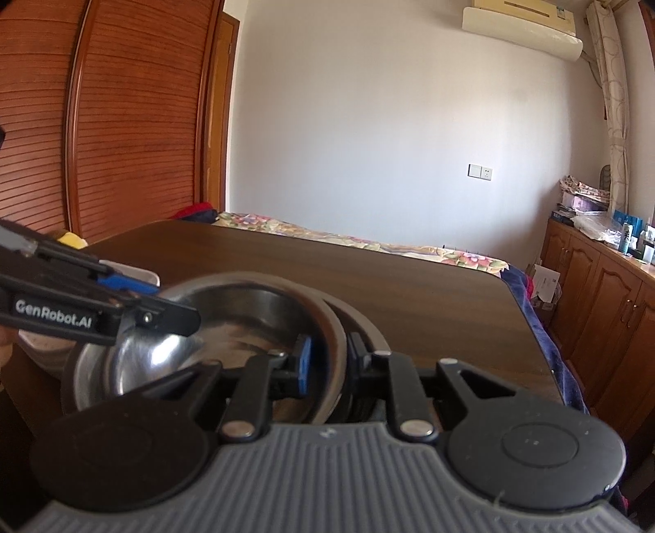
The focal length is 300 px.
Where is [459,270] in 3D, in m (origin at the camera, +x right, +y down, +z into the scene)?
(0.190, -0.001, 0.420)

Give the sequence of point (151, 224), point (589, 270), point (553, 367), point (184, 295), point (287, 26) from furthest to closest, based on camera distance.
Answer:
point (287, 26) > point (589, 270) > point (553, 367) > point (151, 224) > point (184, 295)

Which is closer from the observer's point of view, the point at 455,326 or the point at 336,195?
the point at 455,326

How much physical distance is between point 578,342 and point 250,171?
2.465 metres

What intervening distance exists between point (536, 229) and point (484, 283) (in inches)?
72.31

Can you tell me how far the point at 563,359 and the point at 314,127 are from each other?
7.078 feet

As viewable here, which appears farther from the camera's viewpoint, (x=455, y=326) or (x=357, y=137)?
(x=357, y=137)

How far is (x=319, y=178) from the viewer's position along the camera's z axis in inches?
82.66

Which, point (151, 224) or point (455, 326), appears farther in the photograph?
point (151, 224)

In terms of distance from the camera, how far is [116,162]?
834mm

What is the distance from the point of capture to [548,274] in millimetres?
1520

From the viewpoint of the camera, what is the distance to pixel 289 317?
0.539 feet

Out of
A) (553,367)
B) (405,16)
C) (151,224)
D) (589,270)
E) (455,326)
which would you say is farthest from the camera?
(405,16)

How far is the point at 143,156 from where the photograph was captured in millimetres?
949

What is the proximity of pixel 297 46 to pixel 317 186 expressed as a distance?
1122 mm

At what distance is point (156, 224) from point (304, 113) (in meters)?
1.761

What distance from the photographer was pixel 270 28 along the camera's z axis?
177.4cm

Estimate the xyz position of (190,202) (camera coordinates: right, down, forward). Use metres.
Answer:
(-0.669, -0.326, 1.295)

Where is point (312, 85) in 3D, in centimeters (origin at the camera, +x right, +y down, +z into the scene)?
(-14.1, -133.3, 187.1)

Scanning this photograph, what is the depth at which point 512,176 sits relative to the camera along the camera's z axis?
66.31 inches

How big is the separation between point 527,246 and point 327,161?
153.8 cm

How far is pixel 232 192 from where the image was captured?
92.05 inches

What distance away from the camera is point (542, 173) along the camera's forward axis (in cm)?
160.1
